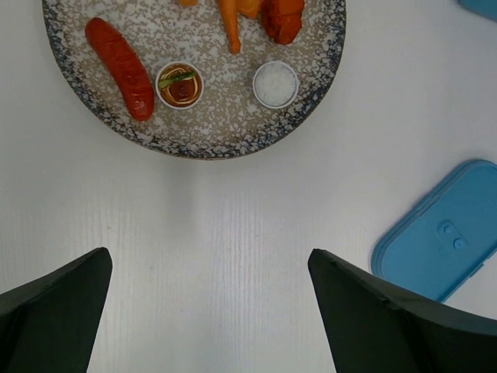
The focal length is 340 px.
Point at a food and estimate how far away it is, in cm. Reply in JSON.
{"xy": [111, 46], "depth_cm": 29.0}
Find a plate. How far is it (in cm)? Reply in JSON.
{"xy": [228, 125], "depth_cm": 33.1}
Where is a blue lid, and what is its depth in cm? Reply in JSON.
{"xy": [437, 246], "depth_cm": 37.0}
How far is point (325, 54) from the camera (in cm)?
33.1
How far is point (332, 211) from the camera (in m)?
0.36
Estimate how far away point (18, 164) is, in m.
0.32
